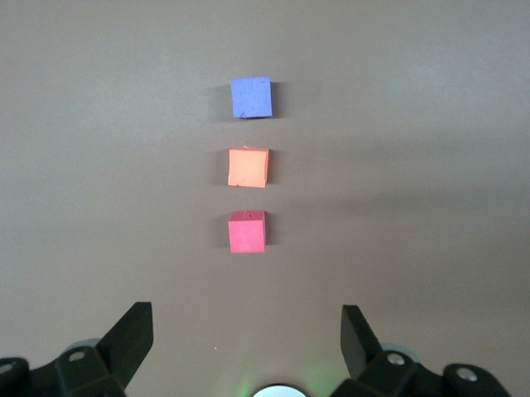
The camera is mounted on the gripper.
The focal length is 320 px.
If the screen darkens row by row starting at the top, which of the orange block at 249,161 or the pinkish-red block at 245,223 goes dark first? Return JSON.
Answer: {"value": "the orange block"}
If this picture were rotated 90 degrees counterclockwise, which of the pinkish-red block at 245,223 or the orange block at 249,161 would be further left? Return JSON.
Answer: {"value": "the orange block"}
